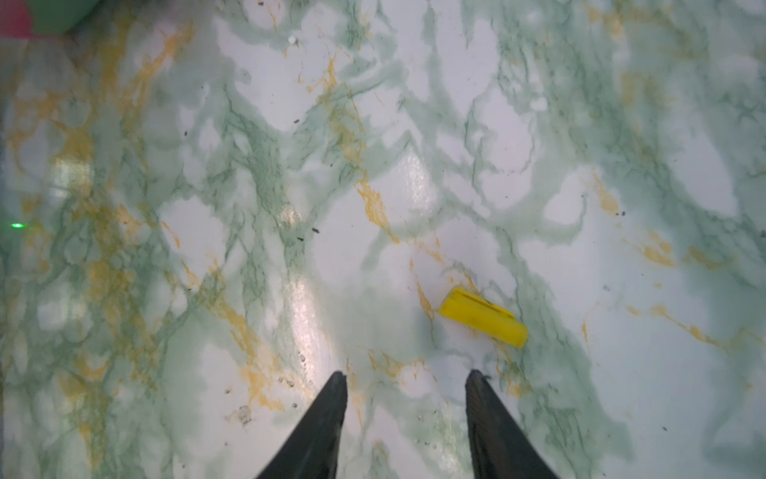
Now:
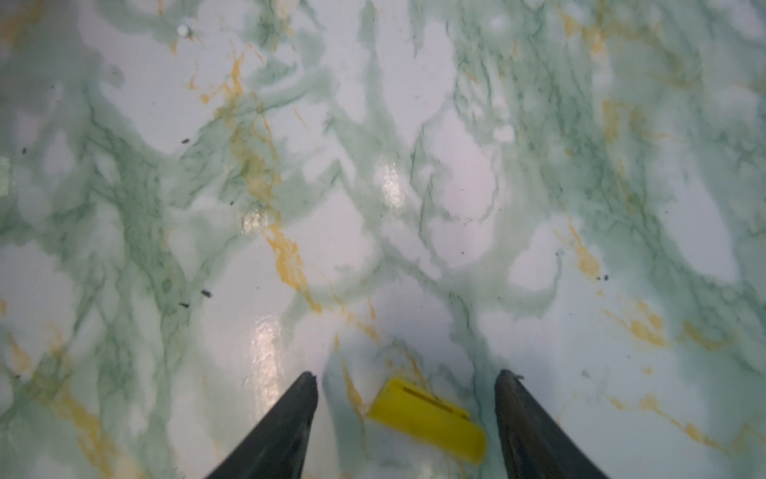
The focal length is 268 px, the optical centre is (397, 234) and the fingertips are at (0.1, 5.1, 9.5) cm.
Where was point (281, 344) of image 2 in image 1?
[370, 266]
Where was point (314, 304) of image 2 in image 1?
[394, 237]
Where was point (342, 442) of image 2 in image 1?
[417, 336]
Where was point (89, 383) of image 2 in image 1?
[237, 294]
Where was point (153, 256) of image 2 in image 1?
[276, 204]
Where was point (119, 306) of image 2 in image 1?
[255, 240]
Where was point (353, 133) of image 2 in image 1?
[420, 109]
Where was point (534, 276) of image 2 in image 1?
[564, 213]
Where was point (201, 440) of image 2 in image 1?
[315, 333]
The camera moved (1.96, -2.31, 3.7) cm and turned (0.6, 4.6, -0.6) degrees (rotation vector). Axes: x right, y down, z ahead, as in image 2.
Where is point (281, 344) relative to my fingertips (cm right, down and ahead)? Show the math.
Match in image 1: (370, 266)
Lens distortion: small
Without the rotation = (370, 266) rotated by (-0.6, -4.6, 0.6) degrees = (348, 269)
Disparity in y = 269 − 344 = -75 px
Pixels from centre = 269 − 234 = 35 px
Depth = (focal length × move down − pixels from centre × move ahead) / disparity = (268 × (-2.31) − 35 × 3.7) / (-75) = (-619.08 − 129.5) / (-75) = -748.58 / (-75) = 10.0 cm
Right of the camera ≈ -4.4 cm
Down from the camera ≈ 3.8 cm
Offset = (right, down, depth) − fingertips = (-4.4, 3.8, 10.0) − (0.1, 5.1, 9.5) = (-4.5, -1.3, 0.5) cm
Between the fingers? maybe
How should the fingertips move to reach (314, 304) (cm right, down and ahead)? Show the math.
Match in image 1: (394, 237)
Lens distortion: small
Without the rotation = (394, 237) rotated by (-0.6, -4.6, 0.6) degrees = (372, 240)
Disparity in y = 240 − 304 = -64 px
Pixels from centre = 240 − 234 = 6 px
Depth = (focal length × move down − pixels from centre × move ahead) / disparity = (268 × (-2.31) − 6 × 3.7) / (-64) = (-619.08 − 22.2) / (-64) = -641.28 / (-64) = 10.0 cm
Right of the camera = (x − centre x) × depth / focal length = (314 − 397) × 10.0 / 268 = -3.1 cm
Down from the camera = (y − centre y) × depth / focal length = (304 − 234) × 10.0 / 268 = 2.6 cm
Offset = (right, down, depth) − fingertips = (-3.1, 2.6, 10.0) − (0.1, 5.1, 9.5) = (-3.2, -2.5, 0.5) cm
Between the fingers? no
